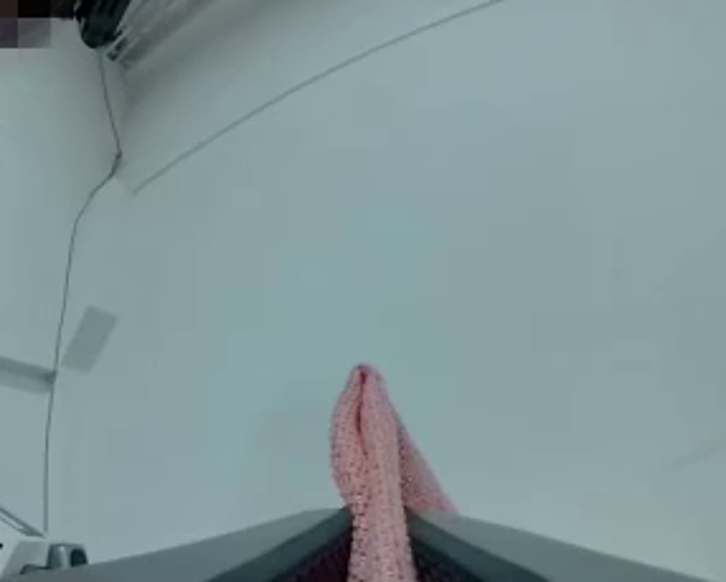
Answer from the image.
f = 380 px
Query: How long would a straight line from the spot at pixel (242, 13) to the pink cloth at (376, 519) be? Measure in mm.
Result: 1924
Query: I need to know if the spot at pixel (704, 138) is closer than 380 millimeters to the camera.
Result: No.
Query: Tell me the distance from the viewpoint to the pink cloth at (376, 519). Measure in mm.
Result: 91
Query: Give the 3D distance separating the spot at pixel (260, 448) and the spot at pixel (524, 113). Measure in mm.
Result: 893
